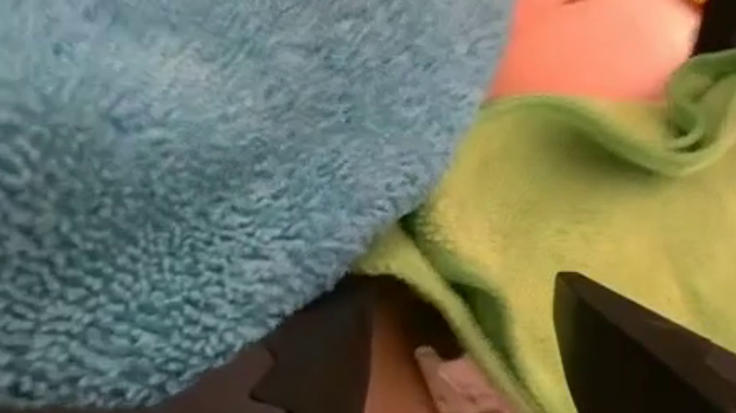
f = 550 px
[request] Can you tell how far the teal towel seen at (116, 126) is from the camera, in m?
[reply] Maybe 0.075m.
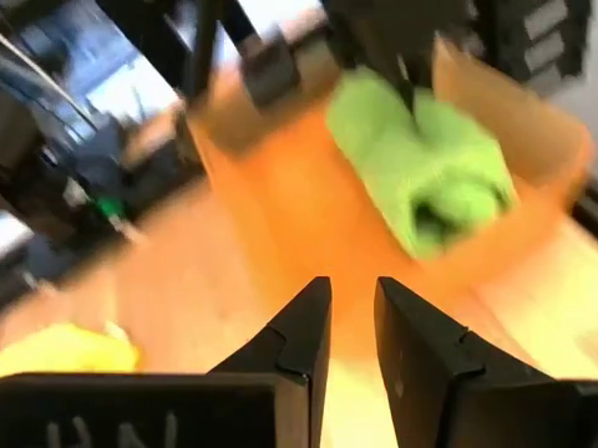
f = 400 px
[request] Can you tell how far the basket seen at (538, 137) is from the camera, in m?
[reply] Maybe 0.235m.
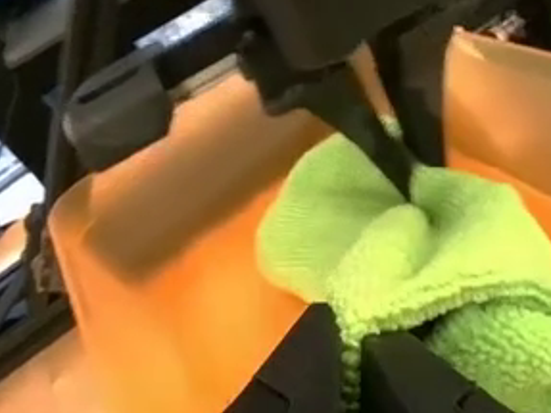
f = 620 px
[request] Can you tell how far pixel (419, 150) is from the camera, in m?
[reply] Maybe 0.223m.
